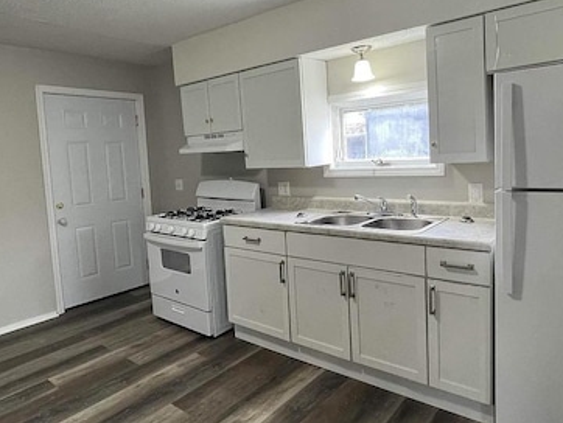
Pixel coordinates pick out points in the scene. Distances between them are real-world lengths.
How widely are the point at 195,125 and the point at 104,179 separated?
121 centimetres

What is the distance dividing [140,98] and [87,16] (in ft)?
5.07

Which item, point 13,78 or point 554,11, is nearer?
point 554,11

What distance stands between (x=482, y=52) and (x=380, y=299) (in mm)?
1416

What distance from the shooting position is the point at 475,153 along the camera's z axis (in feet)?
7.07

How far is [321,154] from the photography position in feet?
10.00

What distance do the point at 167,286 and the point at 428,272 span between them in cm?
220

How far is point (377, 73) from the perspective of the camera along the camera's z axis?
2.80m

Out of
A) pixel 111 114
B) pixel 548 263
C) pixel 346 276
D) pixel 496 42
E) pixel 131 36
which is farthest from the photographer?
pixel 111 114

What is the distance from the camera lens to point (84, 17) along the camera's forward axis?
9.35 feet

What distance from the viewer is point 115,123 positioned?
4.18 metres

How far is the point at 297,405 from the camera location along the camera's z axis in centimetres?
234

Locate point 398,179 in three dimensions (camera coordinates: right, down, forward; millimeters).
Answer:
(826, -232, 2836)

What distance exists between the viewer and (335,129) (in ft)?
10.4

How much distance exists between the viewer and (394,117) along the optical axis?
286cm

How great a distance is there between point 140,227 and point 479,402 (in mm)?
3573

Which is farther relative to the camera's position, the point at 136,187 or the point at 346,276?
the point at 136,187

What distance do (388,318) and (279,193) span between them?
160 centimetres

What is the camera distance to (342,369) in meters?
2.62

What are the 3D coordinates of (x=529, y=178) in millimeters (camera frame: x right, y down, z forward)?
(958, -133, 1552)

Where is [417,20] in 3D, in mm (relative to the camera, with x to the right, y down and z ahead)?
(758, -1062, 2195)

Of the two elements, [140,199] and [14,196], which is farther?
[140,199]

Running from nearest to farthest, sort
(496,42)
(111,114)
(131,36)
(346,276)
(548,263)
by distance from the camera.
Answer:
1. (548,263)
2. (496,42)
3. (346,276)
4. (131,36)
5. (111,114)
